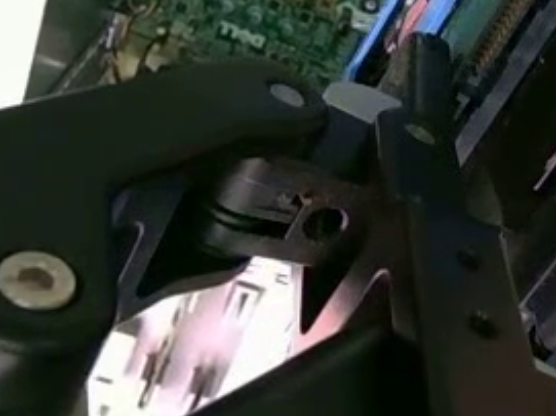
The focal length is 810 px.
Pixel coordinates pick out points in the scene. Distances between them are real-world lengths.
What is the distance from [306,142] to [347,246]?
0.016m

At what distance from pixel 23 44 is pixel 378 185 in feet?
0.880

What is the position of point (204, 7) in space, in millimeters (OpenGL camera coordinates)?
(-41, 114, -471)

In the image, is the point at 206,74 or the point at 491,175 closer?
the point at 206,74

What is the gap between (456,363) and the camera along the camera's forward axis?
0.077m

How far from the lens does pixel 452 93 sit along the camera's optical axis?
0.430 ft

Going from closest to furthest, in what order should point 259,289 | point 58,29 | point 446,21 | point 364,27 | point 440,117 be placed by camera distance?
point 440,117 < point 446,21 < point 58,29 < point 364,27 < point 259,289

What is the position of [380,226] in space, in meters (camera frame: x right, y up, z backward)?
(0.013, -0.002, -0.101)

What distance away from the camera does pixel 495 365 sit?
0.078 metres

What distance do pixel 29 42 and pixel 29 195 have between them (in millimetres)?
278

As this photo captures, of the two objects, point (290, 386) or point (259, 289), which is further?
point (259, 289)

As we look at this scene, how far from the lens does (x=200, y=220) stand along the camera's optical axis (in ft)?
0.353

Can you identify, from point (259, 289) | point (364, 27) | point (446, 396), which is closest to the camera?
point (446, 396)

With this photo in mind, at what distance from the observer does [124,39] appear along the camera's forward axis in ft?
1.585

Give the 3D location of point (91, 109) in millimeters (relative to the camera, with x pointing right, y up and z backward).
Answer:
(-20, 11, -95)

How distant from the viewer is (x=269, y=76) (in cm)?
11.4

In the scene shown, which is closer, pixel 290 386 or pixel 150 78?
pixel 290 386

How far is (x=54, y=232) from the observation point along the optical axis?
0.078 meters

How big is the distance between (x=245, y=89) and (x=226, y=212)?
16mm

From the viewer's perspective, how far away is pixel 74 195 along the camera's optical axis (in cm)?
8.3

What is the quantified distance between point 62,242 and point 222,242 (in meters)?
0.033

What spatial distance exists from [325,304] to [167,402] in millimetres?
567

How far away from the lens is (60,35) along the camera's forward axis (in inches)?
14.93
